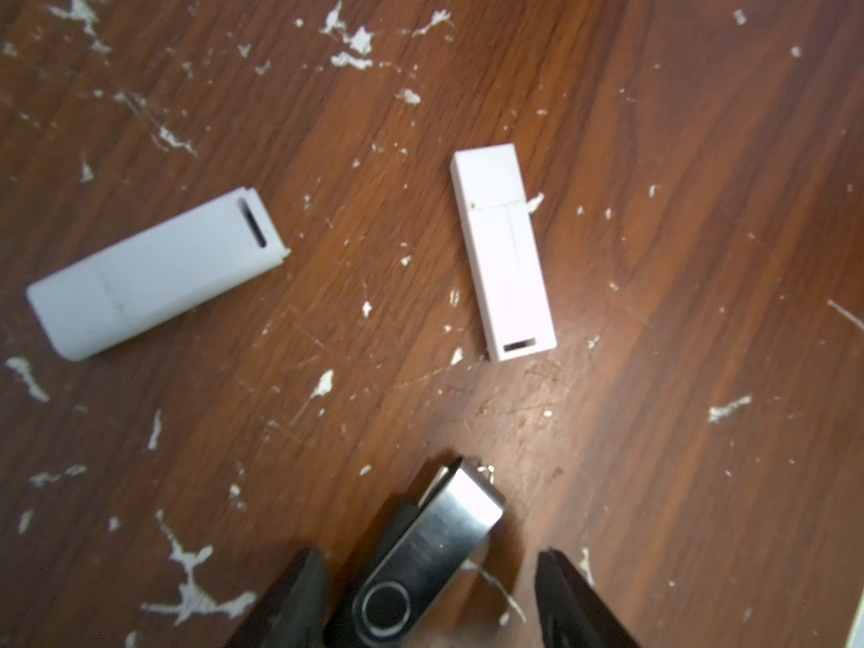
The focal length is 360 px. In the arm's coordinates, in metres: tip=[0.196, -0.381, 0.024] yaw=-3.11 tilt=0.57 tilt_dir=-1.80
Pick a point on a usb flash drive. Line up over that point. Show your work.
Usb flash drive: at (153, 275)
Going straight down, the gripper lands at: (432, 550)
Offset right in the image ≈ -0.067 m
Offset up in the image ≈ 0.065 m
Image right, in the arm's axes = (cos(yaw), sin(yaw)) = (cos(-3.11), sin(-3.11)) = (-1.000, -0.032)
Image up, in the arm's axes = (-sin(yaw), cos(yaw)) = (0.032, -1.000)
Move = offset right × image right + offset up × image up = -0.067 × (-1.000, -0.032) + 0.065 × (0.032, -1.000) = (0.069, -0.063) m
Goal = tip + move = (0.196, -0.381) + (0.069, -0.063) = (0.265, -0.444) m
Length of the move = √(0.069² + (-0.063)²) = 0.093 m
Lined up before moving (within 0.02 m)? 0.093 ≥ 0.02, so no
